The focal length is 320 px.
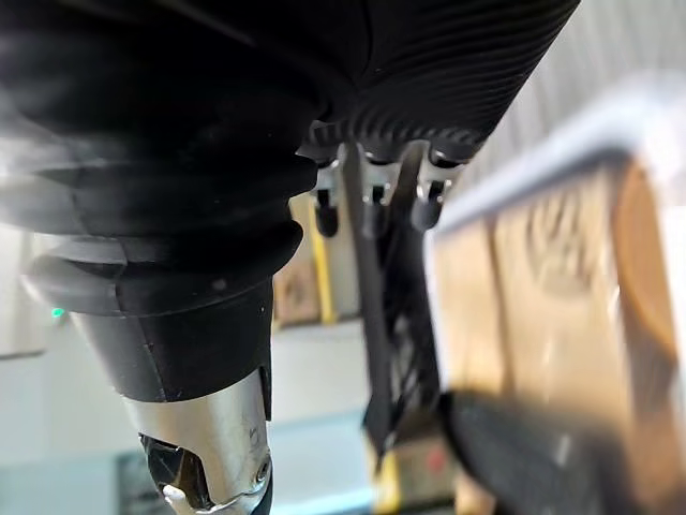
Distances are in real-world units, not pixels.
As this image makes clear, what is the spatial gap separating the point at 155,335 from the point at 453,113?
3.69 inches

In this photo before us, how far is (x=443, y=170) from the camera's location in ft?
0.492

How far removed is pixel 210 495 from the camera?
0.308 ft

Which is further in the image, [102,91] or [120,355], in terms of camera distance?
[120,355]

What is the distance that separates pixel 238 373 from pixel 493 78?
9.2cm

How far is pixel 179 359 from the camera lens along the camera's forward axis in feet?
0.222

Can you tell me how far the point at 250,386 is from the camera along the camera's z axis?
83mm

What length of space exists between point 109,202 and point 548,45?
98mm

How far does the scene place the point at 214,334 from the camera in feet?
0.224

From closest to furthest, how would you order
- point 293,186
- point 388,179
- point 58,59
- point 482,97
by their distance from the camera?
1. point 58,59
2. point 293,186
3. point 482,97
4. point 388,179

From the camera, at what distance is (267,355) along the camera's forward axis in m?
0.091

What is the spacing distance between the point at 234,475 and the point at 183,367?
0.155ft

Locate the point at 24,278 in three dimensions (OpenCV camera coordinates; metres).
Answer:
(-0.055, 0.001, 0.056)

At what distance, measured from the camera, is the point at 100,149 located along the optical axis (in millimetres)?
41

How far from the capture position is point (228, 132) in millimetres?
46

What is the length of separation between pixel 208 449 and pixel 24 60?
3.31 inches

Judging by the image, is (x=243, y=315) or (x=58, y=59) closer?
(x=58, y=59)

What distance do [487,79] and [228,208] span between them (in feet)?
0.220

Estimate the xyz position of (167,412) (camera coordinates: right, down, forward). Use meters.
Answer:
(-0.038, 0.033, 0.074)

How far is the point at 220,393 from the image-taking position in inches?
3.03

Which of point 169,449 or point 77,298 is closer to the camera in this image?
point 77,298

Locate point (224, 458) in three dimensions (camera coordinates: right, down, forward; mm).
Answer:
(-29, 50, 86)

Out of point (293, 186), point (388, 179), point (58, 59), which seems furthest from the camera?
point (388, 179)
